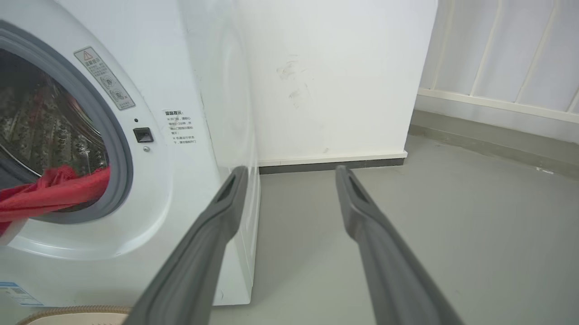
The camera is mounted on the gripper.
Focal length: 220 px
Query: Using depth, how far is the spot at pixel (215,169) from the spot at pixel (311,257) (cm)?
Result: That's roughly 48.2 centimeters.
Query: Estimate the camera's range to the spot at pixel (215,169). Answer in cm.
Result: It's 33.2 centimeters away.
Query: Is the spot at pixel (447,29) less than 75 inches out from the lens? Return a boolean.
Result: True
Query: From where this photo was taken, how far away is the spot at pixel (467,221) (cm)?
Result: Estimated at 75.5 centimeters.
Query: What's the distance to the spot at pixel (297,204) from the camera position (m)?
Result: 0.878 meters or so.
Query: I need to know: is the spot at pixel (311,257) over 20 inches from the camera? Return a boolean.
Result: True
